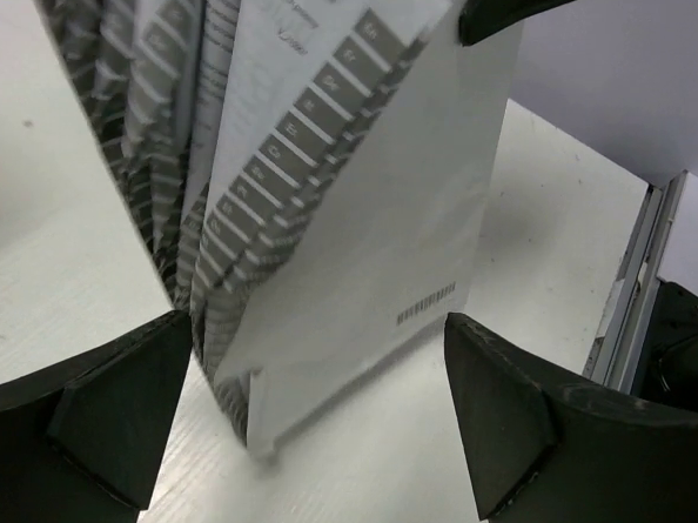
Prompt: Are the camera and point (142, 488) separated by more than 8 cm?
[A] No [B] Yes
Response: B

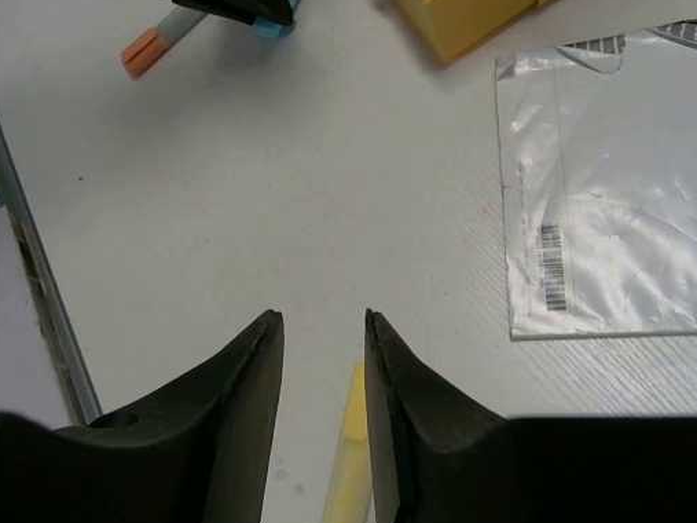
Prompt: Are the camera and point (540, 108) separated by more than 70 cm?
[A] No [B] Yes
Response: A

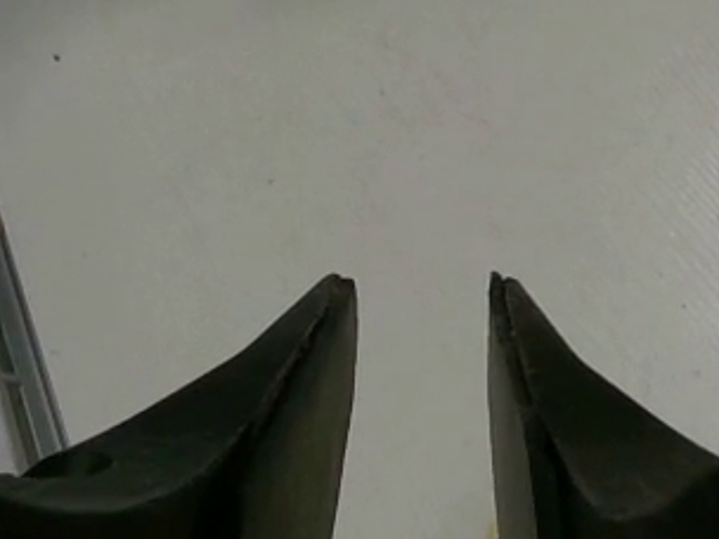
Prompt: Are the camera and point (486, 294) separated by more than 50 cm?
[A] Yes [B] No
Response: B

